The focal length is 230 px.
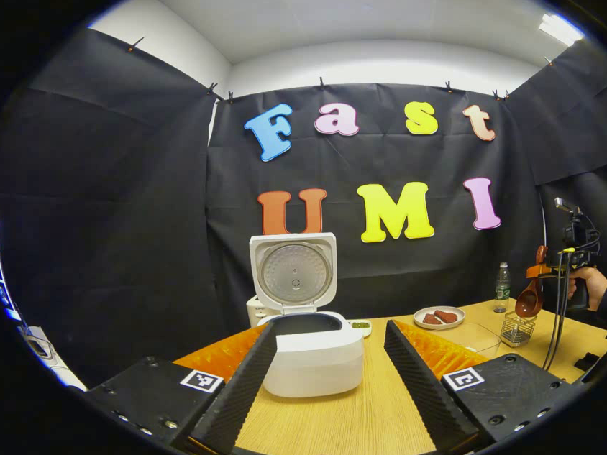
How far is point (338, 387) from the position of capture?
0.35 metres

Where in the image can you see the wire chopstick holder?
[515, 328]

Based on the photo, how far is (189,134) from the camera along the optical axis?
94.0 cm

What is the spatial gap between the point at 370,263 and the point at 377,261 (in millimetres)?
35

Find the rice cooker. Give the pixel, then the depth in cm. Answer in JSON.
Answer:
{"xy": [313, 354], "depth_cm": 33.8}

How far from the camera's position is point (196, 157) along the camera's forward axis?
0.99m

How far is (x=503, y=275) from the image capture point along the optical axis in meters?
0.60

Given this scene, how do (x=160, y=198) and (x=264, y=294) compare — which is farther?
(x=160, y=198)

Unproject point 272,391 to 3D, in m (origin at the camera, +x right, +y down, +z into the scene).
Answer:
(-0.080, 0.372, 0.347)

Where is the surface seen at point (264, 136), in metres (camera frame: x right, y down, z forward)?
(-0.218, -0.530, 1.100)

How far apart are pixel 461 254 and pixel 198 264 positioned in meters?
1.23

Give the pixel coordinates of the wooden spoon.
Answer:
(531, 295)

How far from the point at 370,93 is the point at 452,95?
1.791 ft

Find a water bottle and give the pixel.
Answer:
[500, 287]

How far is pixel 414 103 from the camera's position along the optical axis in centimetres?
100.0

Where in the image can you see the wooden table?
[352,423]

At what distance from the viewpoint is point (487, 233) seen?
0.88 meters

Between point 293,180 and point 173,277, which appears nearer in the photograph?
point 173,277

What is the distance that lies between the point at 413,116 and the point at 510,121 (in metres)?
0.72

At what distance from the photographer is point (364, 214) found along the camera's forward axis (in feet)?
3.38

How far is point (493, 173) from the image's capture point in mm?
873

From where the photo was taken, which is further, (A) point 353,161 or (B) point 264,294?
(A) point 353,161
